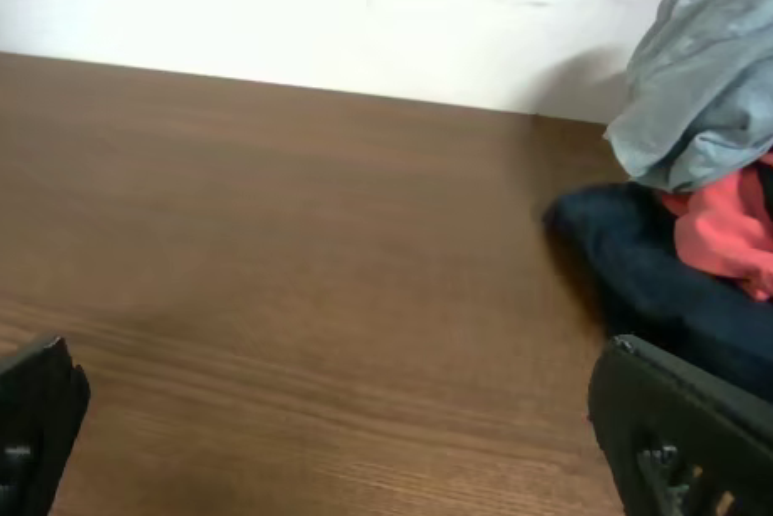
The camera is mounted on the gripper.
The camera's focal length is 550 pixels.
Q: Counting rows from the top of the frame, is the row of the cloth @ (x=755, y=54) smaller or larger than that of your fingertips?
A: smaller
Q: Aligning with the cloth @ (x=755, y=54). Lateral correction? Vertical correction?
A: 22.8 cm right, then 3.4 cm up
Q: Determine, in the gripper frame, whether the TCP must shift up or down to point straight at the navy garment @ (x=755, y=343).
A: down
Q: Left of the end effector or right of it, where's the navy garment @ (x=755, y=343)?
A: right
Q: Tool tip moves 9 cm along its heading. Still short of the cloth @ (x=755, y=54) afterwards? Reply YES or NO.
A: YES
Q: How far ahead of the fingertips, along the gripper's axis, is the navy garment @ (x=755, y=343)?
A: 13.9 cm
